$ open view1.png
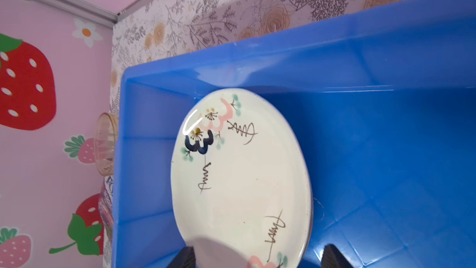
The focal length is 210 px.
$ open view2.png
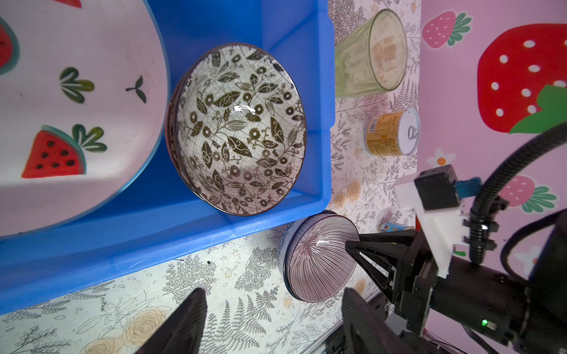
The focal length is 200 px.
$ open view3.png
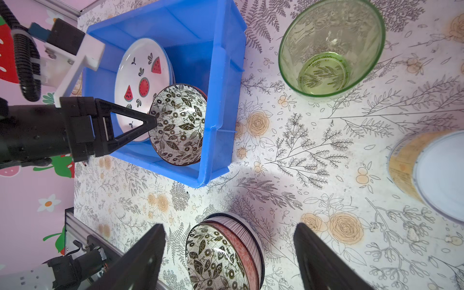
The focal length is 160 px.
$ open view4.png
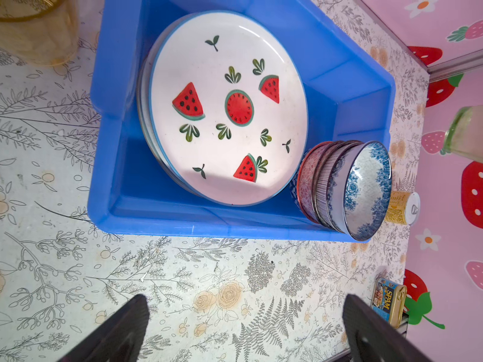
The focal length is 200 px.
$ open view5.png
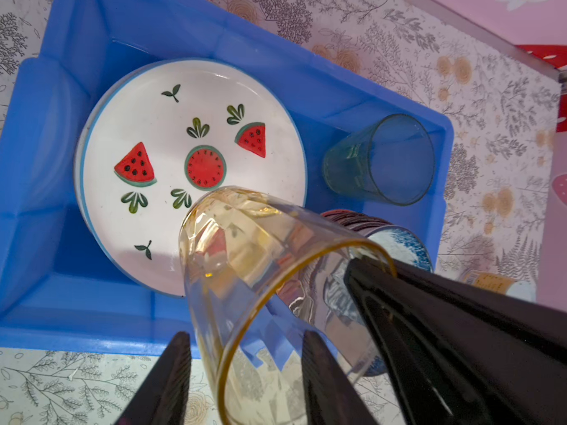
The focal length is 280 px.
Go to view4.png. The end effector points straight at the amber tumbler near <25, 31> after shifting 13.7cm to the left and 11.4cm up.
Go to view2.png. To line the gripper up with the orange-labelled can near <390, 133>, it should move 19.8cm to the right and 1.2cm up.
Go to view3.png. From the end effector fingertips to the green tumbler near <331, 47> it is 25.2cm.
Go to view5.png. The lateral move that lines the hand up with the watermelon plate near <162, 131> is 7.6cm to the left.
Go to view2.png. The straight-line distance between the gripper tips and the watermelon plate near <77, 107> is 18.3cm.
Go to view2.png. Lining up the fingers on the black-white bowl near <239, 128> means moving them 3.4cm to the left and 4.6cm up.
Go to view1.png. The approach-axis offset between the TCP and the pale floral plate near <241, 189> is 11.7cm.
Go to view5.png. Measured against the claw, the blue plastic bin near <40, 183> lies left.
